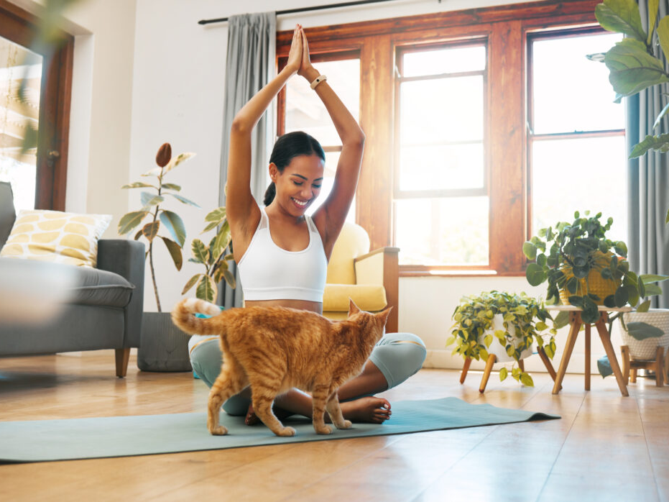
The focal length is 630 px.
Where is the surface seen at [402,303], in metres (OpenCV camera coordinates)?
(0.48, 0.37, 4.51)

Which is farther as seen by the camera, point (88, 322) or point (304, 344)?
point (88, 322)

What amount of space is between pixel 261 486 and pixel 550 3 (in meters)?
4.21

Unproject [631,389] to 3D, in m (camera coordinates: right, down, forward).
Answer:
(1.44, 0.67, 3.10)

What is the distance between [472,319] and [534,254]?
42cm

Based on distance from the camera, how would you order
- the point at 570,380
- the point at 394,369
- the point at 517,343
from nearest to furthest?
1. the point at 394,369
2. the point at 517,343
3. the point at 570,380

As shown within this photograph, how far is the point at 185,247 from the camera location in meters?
5.06

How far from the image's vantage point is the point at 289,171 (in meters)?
1.67

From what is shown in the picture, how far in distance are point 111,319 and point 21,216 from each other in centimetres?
83

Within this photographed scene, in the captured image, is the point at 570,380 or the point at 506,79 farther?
the point at 506,79

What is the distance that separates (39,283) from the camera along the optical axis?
2.63 m

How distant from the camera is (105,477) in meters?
1.16

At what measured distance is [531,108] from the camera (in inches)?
178

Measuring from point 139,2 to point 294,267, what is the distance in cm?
457

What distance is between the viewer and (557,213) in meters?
4.42

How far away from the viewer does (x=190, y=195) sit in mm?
5074

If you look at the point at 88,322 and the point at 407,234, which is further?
the point at 407,234

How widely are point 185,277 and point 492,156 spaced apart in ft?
8.17

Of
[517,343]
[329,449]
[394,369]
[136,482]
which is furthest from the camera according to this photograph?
[517,343]

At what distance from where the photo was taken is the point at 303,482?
3.72ft

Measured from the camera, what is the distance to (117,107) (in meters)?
5.15

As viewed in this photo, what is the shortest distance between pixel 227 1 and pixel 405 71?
159 cm

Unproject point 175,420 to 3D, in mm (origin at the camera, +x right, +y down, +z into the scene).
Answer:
(-464, 494, 1846)
